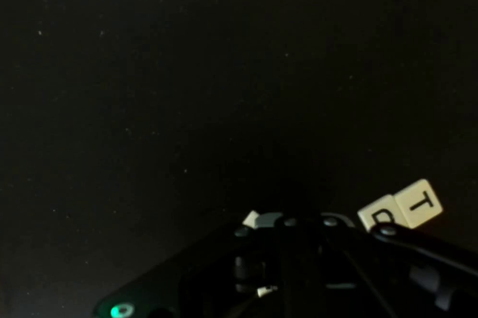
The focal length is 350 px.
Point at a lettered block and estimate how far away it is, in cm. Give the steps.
Position in the image: (416, 200)
Edge pixels: (408, 186), (427, 220)
Span in the image = √((427 − 408)² + (220 − 186)²) = 39 px
True span ≈ 2.0 cm
Distance = focal length × true span ÷ span in the image = 350 × 2.0 ÷ 39 = 17.9 cm
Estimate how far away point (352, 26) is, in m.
0.171
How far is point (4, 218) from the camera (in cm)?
17.0
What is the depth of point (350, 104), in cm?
17.3
